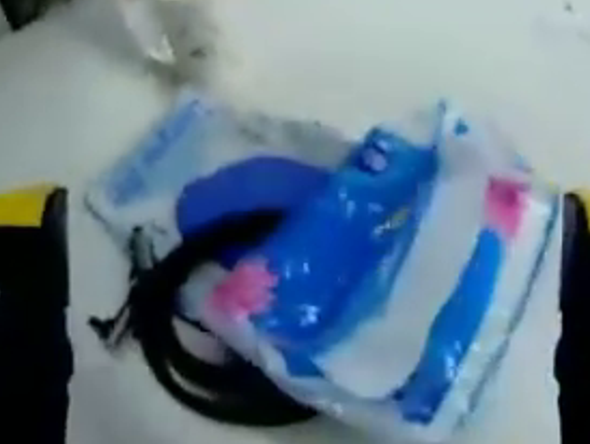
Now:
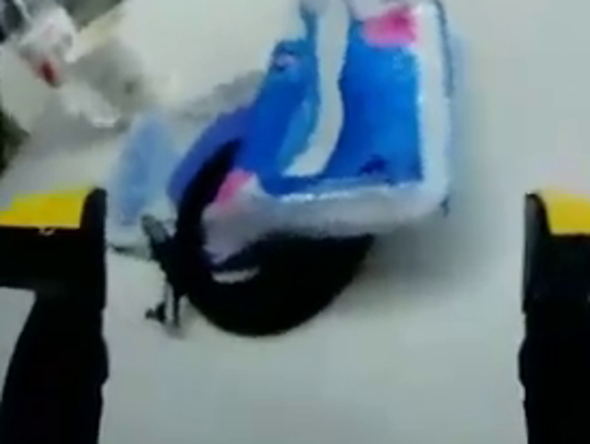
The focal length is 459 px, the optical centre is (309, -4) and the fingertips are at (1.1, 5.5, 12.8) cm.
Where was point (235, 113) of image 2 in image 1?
[294, 164]
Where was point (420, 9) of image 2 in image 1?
[536, 204]
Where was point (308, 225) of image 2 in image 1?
[299, 397]
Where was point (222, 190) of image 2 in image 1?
[227, 279]
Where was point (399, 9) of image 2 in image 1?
[517, 184]
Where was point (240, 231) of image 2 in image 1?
[223, 335]
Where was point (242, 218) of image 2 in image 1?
[232, 333]
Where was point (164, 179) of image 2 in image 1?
[178, 184]
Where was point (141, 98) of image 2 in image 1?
[202, 67]
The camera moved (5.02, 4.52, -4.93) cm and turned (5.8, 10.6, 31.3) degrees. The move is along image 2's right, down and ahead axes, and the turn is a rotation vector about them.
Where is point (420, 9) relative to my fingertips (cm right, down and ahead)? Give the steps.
Same point in image 1: (536, 204)
Lens distortion: too large to triangulate
Depth ≈ 23.1 cm
Right of the camera = (x - centre x) · depth / focal length = (420 - 309) · 23.1 / 459 = 5.6 cm
Down from the camera = (y - centre y) · depth / focal length = (9 - (-4)) · 23.1 / 459 = 0.7 cm
Offset = (right, down, depth) - fingertips = (5.6, 0.7, 23.1) - (1.1, 5.5, 12.8) = (4.5, -4.8, 10.3) cm
Between the fingers? no
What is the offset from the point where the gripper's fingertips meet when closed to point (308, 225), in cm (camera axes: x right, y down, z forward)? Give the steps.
Same point in image 1: (299, 397)
Lens distortion: too large to triangulate
Depth ≈ 14.3 cm
Right of the camera ≈ 0.0 cm
Down from the camera ≈ 7.8 cm
Offset = (right, down, depth) - fingertips = (0.0, 7.8, 14.3) - (1.1, 5.5, 12.8) = (-1.1, 2.3, 1.5) cm
Between the fingers? no
